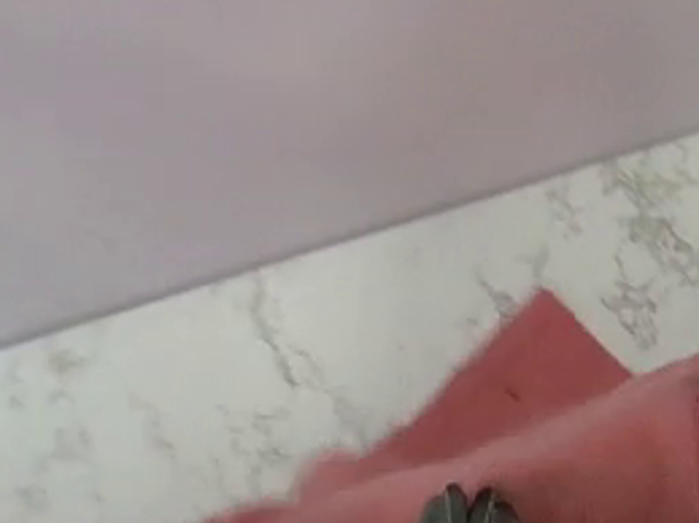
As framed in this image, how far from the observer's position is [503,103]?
0.617 metres

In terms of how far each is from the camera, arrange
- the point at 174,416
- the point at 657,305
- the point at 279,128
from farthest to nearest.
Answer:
the point at 174,416
the point at 279,128
the point at 657,305

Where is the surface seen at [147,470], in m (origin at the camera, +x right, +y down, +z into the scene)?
(-0.131, 0.139, 0.705)

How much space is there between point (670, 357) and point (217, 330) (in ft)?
1.036

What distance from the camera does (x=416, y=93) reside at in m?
0.608

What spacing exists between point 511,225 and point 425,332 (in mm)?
88

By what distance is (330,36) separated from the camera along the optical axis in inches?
22.57

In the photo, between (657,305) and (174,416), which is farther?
(174,416)

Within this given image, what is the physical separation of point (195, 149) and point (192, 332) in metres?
0.154

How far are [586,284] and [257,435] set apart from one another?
0.229 meters

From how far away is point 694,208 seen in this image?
2.009ft

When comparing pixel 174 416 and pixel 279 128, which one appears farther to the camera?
pixel 174 416

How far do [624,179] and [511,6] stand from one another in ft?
0.484

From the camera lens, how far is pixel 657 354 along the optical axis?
0.577 metres

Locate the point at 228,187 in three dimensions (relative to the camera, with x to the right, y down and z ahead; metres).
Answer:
(-0.073, -0.044, 0.679)

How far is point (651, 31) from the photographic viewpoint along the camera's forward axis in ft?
1.866

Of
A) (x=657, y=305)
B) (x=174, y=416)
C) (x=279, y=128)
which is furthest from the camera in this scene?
(x=174, y=416)

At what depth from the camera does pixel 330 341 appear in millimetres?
688

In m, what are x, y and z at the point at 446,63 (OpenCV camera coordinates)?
(0.055, -0.108, 0.590)

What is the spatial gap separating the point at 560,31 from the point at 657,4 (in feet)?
0.172

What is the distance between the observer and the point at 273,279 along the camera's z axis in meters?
0.737

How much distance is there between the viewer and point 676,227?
24.09 inches
